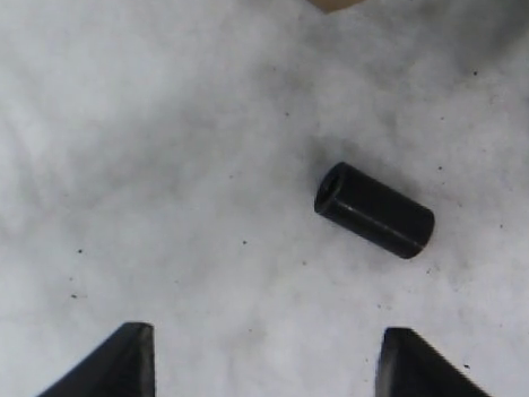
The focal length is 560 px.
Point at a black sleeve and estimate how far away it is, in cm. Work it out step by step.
Location: (372, 209)
Opposite edges: (321, 182), (427, 241)
Apparent span = √((427 − 321)² + (241 − 182)²) = 121 px
Physical span ≈ 3.6 cm
Distance = focal length × physical span / apparent span = 560 × 3.6 / 121 = 16.7 cm
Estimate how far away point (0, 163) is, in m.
0.159
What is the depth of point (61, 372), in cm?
17.7
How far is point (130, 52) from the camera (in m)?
0.155
